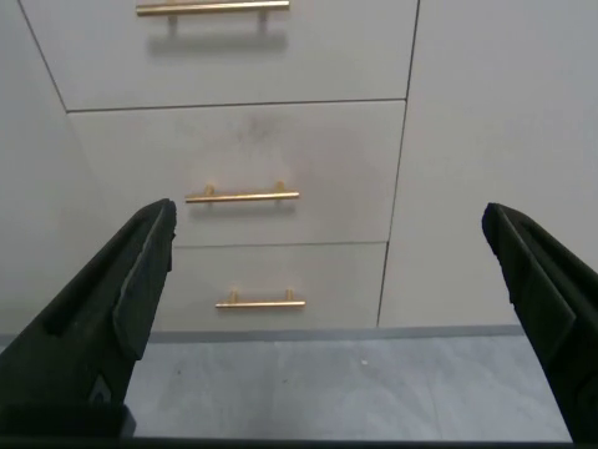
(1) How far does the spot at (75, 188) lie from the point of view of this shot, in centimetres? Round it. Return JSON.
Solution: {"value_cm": 58}
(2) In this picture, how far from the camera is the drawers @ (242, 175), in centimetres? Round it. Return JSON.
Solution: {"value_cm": 57}
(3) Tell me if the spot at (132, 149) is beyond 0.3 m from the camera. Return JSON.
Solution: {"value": true}
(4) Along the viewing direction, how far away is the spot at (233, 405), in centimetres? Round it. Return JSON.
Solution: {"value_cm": 73}
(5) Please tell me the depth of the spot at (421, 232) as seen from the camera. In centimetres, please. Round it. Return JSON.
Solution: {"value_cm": 65}
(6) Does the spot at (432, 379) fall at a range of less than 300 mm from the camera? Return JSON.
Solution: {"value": false}
